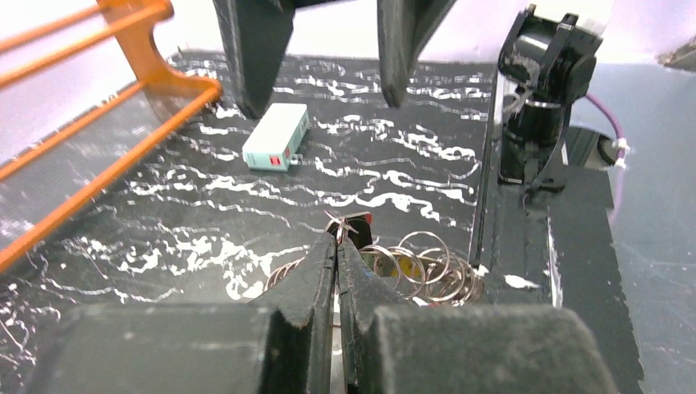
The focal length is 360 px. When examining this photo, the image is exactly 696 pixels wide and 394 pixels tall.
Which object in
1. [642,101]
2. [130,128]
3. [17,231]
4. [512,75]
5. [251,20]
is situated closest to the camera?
[251,20]

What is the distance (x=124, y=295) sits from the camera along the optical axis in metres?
0.349

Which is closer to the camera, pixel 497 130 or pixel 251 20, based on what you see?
pixel 251 20

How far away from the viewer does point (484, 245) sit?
0.351 meters

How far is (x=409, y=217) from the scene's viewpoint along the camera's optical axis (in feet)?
1.268

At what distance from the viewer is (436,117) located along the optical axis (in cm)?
52.0

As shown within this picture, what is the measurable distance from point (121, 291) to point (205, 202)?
0.133 metres

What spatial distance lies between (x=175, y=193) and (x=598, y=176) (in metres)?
0.510

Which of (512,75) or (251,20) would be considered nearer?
(251,20)

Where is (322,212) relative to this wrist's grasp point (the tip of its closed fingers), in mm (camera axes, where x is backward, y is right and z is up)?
(-255, -20, 4)

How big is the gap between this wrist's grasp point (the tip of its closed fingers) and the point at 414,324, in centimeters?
11.8

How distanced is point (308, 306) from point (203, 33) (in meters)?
0.923

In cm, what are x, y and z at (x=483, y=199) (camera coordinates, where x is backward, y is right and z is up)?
(-39.5, 15.9, 0.2)

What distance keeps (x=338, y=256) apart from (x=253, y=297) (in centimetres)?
22.8

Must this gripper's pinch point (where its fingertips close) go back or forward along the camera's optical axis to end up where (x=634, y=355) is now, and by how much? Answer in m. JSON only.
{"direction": "forward", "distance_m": 0.113}

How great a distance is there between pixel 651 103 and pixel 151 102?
0.800m

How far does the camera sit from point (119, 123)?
0.595 meters

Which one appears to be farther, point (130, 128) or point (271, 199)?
point (130, 128)

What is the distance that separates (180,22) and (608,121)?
88.5 cm

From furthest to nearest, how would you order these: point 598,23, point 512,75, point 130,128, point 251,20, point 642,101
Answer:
point 130,128 > point 642,101 > point 512,75 > point 598,23 > point 251,20

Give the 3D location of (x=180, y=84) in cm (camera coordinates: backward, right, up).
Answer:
(-63.8, -29.2, 20.9)

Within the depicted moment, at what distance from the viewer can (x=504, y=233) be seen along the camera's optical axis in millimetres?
360

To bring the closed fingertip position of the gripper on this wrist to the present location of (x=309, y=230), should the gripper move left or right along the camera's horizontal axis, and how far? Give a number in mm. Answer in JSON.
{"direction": "left", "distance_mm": 32}

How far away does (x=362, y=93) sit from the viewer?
59.5 cm

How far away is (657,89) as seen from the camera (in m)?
0.518

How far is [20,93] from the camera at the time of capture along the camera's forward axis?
0.571 metres

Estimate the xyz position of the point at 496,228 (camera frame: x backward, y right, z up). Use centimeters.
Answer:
(-36.4, 16.0, -2.9)
